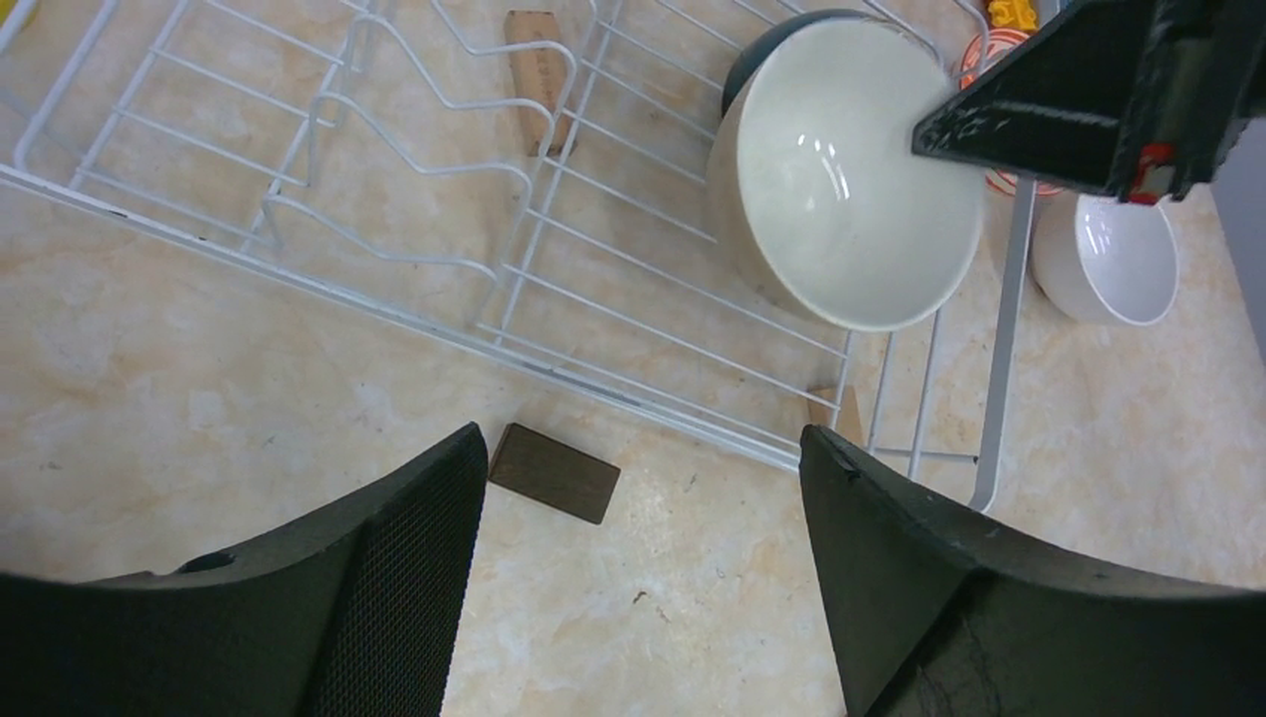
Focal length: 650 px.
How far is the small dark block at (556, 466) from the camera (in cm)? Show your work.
Physical size ≈ 2.9 cm
Opposite edges: (542, 503), (565, 445)
Size in pixels = √((565 − 542)² + (503 − 445)²) = 62 px
Depth = focal length × physical size ÷ size in pixels = 650 × 2.9 ÷ 62 = 30.4 cm
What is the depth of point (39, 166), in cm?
26.2
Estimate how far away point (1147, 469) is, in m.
0.500
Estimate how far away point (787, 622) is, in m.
0.361
